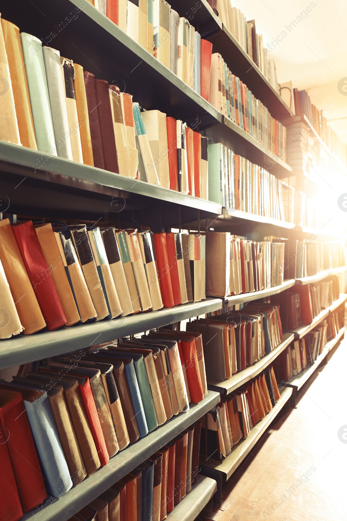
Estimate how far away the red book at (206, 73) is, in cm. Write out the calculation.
Edges: (206, 40), (206, 100)
Physical size ≈ 25.5 cm
Size in the image = 100 - 40 = 60 px
Focal length ≈ 310 px
Distance from the camera = focal length × physical size / size in the image = 310 × 25.5 / 60 = 131.8 cm
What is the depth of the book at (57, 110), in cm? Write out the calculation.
Edges: (50, 47), (66, 158)
Physical size ≈ 25.1 cm
Size in the image = √((66 - 50)² + (158 - 47)²) = 112 px
Distance from the camera = focal length × physical size / size in the image = 310 × 25.1 / 112 = 69.5 cm
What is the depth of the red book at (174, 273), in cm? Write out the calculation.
Edges: (169, 232), (177, 304)
Physical size ≈ 25.6 cm
Size in the image = √((177 - 169)² + (304 - 232)²) = 72 px
Distance from the camera = focal length × physical size / size in the image = 310 × 25.6 / 72 = 110.2 cm
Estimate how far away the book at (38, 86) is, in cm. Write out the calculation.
Edges: (30, 34), (46, 152)
Physical size ≈ 25.2 cm
Size in the image = √((46 - 30)² + (152 - 34)²) = 119 px
Distance from the camera = focal length × physical size / size in the image = 310 × 25.2 / 119 = 65.6 cm
